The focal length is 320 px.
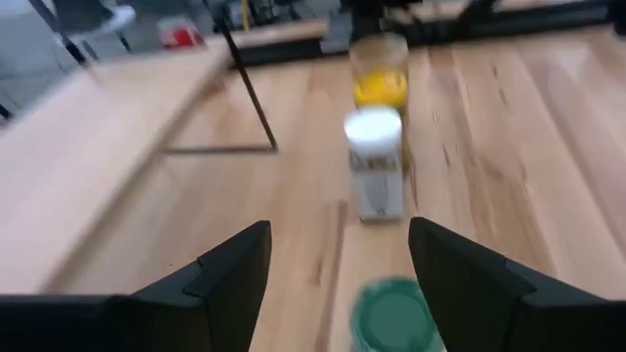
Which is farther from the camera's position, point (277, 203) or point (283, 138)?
point (283, 138)

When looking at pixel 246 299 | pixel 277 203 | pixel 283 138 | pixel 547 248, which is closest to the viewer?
pixel 246 299

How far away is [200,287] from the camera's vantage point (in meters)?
0.062

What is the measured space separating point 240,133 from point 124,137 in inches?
9.21

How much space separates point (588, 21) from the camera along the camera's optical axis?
45.8 centimetres

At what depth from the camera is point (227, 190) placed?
15.51 inches

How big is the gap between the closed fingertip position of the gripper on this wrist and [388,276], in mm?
185

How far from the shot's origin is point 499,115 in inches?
14.93

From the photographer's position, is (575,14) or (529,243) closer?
(529,243)

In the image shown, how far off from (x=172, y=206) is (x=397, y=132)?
294 millimetres

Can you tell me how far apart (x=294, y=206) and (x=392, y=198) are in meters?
0.117

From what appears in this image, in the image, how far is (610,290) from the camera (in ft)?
0.757

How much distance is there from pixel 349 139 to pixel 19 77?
430.4cm

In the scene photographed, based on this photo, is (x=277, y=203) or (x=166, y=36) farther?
(x=166, y=36)

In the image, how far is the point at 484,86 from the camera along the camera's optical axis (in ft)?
1.386

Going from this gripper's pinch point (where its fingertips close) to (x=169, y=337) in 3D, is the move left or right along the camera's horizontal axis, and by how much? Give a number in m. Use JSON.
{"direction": "left", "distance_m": 0.032}

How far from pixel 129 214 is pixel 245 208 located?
16.0 centimetres

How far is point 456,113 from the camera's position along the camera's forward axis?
39.7cm

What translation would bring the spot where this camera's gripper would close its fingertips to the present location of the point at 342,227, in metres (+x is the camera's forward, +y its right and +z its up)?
(0.210, 0.017, -0.029)

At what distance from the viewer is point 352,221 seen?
0.322 m

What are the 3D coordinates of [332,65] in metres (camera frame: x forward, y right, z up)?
(0.549, 0.029, 0.199)

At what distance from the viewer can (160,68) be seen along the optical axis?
0.319 metres

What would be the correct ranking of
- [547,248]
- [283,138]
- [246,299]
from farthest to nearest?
[283,138] > [547,248] > [246,299]

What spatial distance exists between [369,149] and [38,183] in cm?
24.2

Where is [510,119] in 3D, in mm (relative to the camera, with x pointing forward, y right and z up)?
(370, 229, 70)

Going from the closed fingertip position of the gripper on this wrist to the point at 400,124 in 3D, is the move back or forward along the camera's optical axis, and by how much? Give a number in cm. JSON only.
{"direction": "forward", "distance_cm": 13.5}

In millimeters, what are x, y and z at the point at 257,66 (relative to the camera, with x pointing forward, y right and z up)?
(603, -110, 216)
